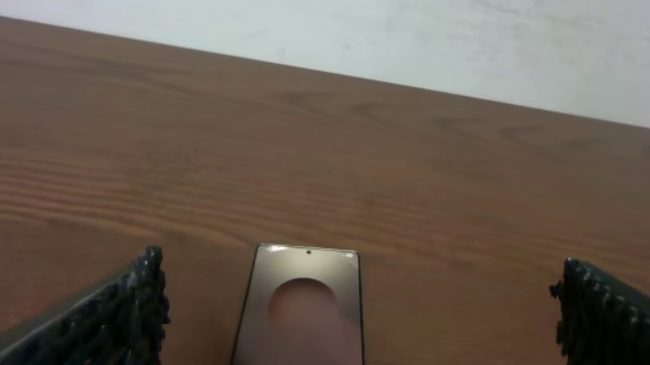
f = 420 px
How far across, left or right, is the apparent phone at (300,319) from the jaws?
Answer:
Left by 5 cm
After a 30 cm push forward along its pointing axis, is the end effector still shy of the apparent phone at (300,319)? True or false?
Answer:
False
